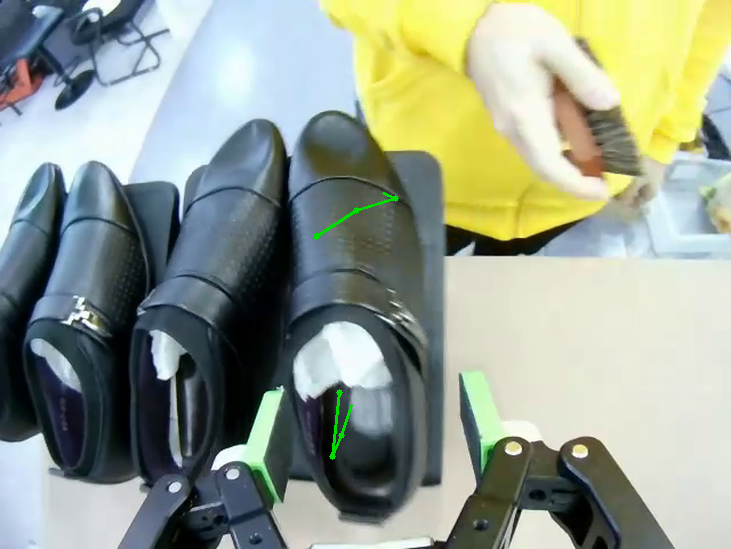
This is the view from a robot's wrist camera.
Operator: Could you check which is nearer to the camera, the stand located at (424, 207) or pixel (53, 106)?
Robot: the stand located at (424, 207)
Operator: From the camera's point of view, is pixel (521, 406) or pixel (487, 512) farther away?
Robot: pixel (521, 406)
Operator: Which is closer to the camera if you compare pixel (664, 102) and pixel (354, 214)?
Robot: pixel (354, 214)
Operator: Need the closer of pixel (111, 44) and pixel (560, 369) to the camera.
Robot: pixel (560, 369)
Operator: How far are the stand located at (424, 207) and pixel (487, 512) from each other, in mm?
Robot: about 247 mm
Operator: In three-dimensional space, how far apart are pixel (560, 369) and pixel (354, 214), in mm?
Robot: about 249 mm
